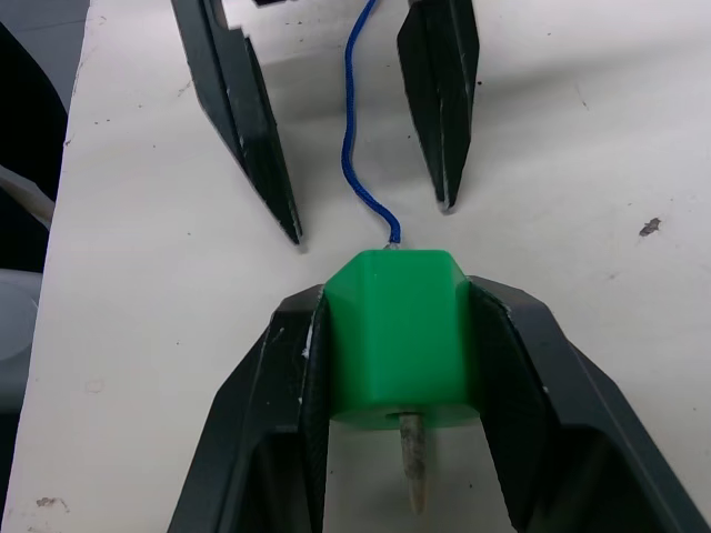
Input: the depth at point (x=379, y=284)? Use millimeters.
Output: 79 mm.
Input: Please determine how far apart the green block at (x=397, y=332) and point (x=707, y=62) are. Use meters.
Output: 0.150 m.
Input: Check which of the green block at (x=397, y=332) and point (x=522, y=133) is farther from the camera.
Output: Point (x=522, y=133).
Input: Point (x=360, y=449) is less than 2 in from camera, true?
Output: Nope.
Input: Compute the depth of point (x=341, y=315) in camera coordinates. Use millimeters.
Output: 83 mm.
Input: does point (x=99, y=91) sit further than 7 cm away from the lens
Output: Yep.
